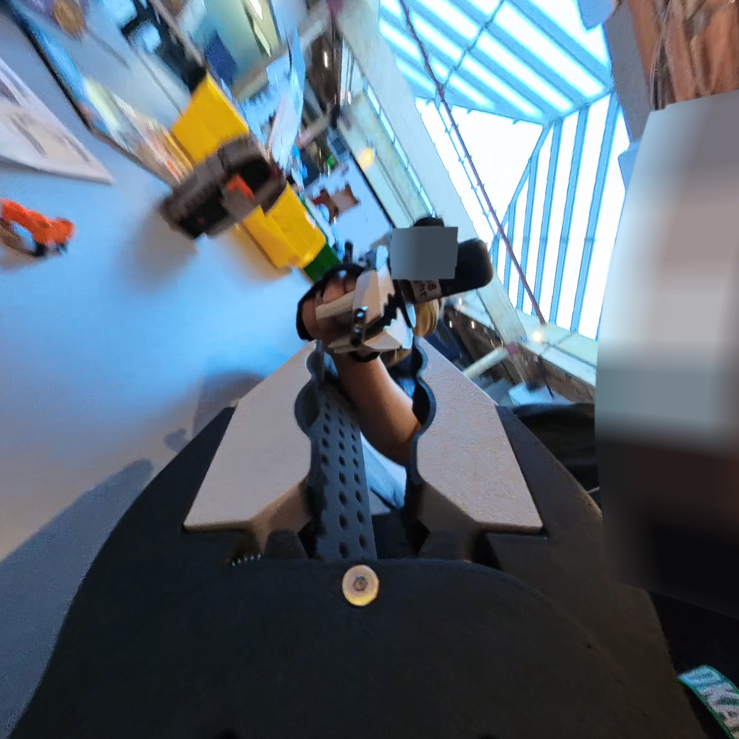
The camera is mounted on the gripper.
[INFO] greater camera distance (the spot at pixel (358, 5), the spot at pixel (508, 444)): the spot at pixel (358, 5)
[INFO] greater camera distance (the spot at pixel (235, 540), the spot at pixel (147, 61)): the spot at pixel (147, 61)
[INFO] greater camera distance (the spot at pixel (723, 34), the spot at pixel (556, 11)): the spot at pixel (556, 11)
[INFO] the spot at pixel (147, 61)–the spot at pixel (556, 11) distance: 575.5 centimetres
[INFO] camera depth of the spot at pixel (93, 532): 10.7 centimetres
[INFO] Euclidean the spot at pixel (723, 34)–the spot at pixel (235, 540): 335.9 centimetres
